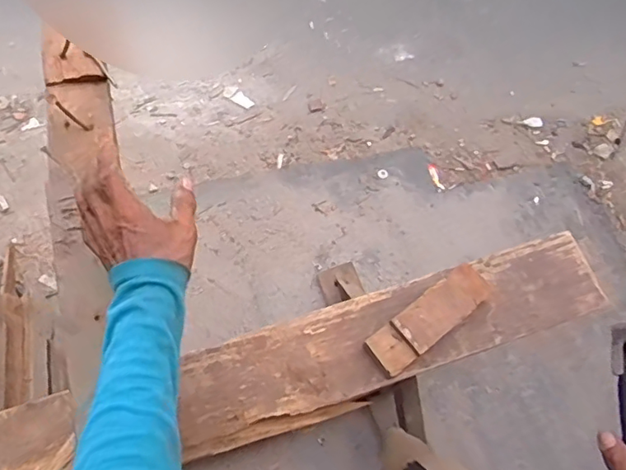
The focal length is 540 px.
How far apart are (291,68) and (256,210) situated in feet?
1.980

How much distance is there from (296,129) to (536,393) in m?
1.074

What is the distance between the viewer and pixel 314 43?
2009mm

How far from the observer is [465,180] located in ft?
5.708

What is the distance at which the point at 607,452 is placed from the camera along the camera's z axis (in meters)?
0.542

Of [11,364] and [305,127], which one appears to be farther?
[305,127]

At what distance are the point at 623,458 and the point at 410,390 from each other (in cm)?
70.2

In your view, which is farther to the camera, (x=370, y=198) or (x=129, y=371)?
(x=370, y=198)

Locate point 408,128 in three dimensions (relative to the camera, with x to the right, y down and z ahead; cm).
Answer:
(32.7, -36.3, 182.4)

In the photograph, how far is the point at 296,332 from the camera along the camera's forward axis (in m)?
0.754

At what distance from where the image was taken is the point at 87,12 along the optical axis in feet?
6.367

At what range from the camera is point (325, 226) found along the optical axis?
5.280 feet

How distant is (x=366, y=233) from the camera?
5.301ft

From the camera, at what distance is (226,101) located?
182.3 centimetres

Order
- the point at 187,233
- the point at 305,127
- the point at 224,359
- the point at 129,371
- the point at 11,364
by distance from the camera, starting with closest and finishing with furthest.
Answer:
the point at 129,371, the point at 187,233, the point at 224,359, the point at 11,364, the point at 305,127

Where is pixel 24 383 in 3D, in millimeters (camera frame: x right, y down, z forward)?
(-665, 341, 1235)

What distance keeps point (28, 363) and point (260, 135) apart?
95.0 centimetres

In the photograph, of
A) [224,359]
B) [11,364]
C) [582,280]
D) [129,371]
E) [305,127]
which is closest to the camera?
[129,371]

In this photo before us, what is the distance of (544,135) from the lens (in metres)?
1.828

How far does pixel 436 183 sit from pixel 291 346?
1.110 m

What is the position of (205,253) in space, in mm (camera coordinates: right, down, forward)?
(-315, 54, 1570)

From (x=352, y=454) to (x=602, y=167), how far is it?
1245 mm

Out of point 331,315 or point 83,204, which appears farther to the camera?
point 331,315
